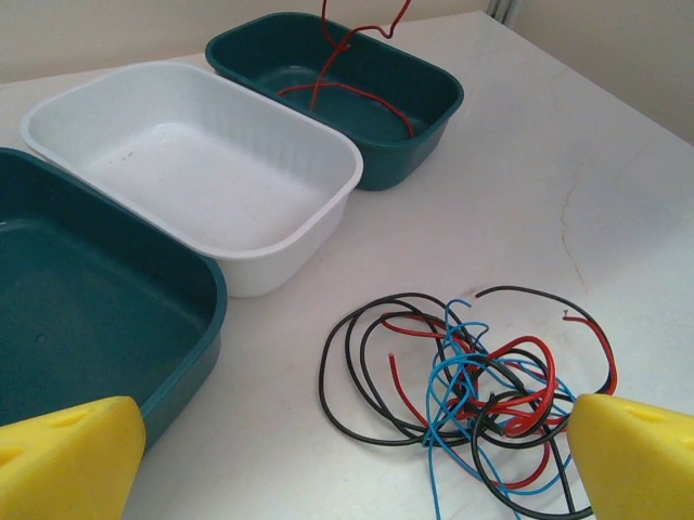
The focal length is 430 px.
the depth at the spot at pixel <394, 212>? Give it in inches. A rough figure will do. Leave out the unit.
15
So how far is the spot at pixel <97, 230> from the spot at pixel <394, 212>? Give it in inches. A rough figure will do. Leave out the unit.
9
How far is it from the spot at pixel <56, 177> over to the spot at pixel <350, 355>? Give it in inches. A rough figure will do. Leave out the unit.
9
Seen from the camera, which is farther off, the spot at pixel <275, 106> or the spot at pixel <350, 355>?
spot at pixel <275, 106>
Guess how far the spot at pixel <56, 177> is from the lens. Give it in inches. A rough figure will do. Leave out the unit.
11
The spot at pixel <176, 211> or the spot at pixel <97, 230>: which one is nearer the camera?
spot at pixel <97, 230>
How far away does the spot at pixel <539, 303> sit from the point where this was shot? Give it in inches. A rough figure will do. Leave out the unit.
14
